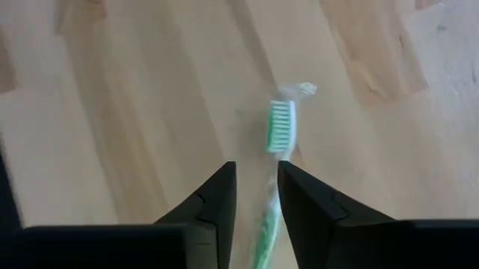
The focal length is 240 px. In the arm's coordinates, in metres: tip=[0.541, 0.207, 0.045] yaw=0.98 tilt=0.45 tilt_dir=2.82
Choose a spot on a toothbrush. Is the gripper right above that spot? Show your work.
Toothbrush: at (281, 128)
Spot straight below the gripper: (264, 166)
Error right in the image ≈ 0.011 m
Error up in the image ≈ 0.023 m
Image right, in the arm's axes = (cos(yaw), sin(yaw)) = (cos(0.98), sin(0.98)) = (0.557, 0.830)
Image up, in the arm's axes = (-sin(yaw), cos(yaw)) = (-0.830, 0.557)
Move = error right · image right + error up · image up = 0.011 · (0.557, 0.830) + 0.023 · (-0.830, 0.557) = (-0.013, 0.022) m
Goal = tip + move = (0.541, 0.207) + (-0.013, 0.022) = (0.528, 0.229) m
Distance to move = √((-0.013)² + 0.022²) = 0.026 m
Lined up (within 0.02 m)? 0.026 ≥ 0.02, so no
